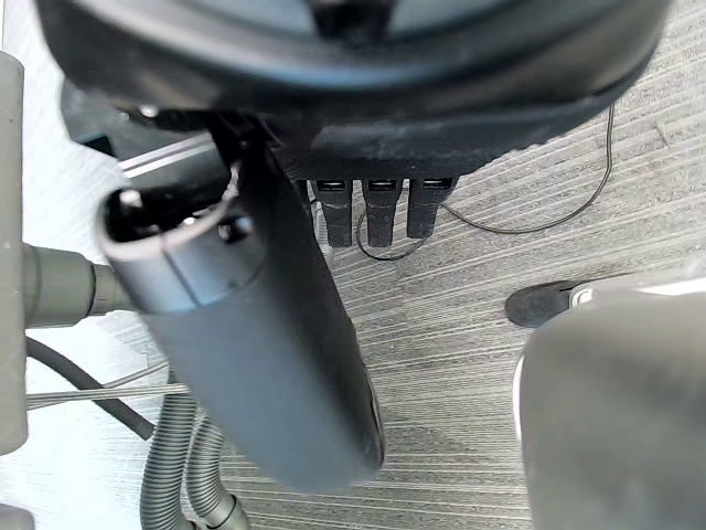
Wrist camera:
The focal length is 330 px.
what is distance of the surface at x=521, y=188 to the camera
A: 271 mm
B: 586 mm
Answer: B: 586 mm
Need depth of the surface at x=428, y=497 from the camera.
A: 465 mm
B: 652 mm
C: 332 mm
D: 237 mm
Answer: B: 652 mm
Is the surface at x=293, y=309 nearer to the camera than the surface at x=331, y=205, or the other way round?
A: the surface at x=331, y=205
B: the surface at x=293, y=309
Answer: B: the surface at x=293, y=309
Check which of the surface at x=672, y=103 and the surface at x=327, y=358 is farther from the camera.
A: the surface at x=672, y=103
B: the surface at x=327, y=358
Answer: A: the surface at x=672, y=103
